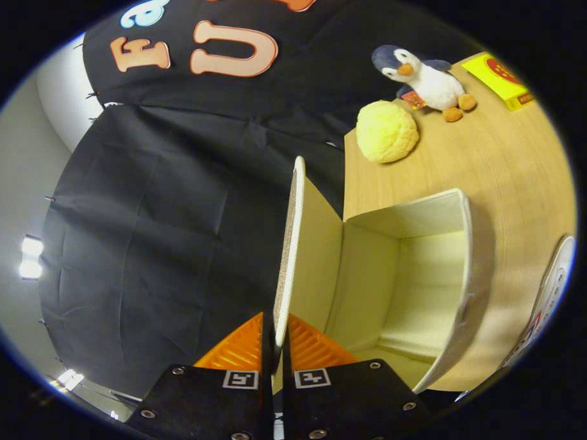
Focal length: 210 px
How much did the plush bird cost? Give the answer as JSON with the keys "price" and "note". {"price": null, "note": "The photo can't show what it cost."}
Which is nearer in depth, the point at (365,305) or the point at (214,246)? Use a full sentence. Of the point at (365,305) and the point at (214,246), the one in front from the camera's view is the point at (365,305).
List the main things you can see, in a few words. Penguin toy, fluffy yellow ball, open cream box, yellow package, wall letters, gripper
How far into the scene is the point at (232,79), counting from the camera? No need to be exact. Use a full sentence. The depth of the point at (232,79) is 25 in.
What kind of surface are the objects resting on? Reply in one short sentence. They are resting on a light wood-grain tabletop.
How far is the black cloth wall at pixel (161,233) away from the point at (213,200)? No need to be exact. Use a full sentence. The 3D distance between the black cloth wall at pixel (161,233) and the point at (213,200) comes to 11 in.
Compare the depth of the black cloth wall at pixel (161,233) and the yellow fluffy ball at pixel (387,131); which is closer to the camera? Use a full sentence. Of the black cloth wall at pixel (161,233) and the yellow fluffy ball at pixel (387,131), the shallower in depth is the yellow fluffy ball.
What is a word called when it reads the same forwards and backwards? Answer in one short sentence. It is called a palindrome.
